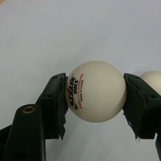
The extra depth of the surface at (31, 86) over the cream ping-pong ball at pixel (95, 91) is 13.2 centimeters.
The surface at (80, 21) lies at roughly 25.4 centimeters from the camera.
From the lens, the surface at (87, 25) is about 25.0 centimeters away.
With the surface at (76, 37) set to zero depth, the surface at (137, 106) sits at -16.9 centimeters.
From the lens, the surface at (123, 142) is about 17.2 centimeters away.
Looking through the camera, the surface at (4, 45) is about 23.1 centimeters away.
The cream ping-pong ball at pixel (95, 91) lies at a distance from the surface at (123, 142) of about 13.1 centimeters.
